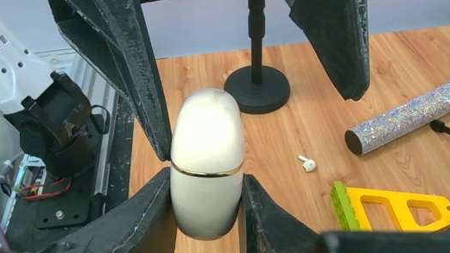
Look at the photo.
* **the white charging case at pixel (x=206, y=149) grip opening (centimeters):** 2.0
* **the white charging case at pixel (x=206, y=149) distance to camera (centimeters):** 10.2
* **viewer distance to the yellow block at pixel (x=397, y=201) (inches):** 17.7
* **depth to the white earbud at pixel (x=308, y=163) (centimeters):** 50.6
